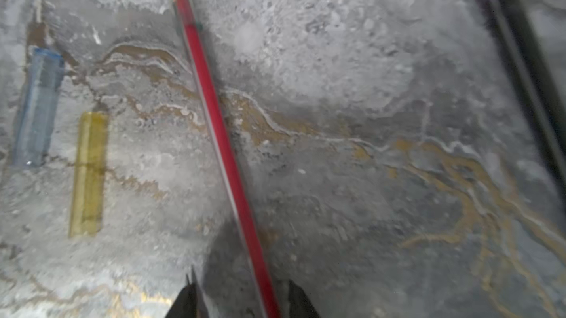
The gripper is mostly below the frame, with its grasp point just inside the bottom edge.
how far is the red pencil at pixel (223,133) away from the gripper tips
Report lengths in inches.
2.4in.
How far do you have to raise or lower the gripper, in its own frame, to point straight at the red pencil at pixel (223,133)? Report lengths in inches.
Up by 1.8in.
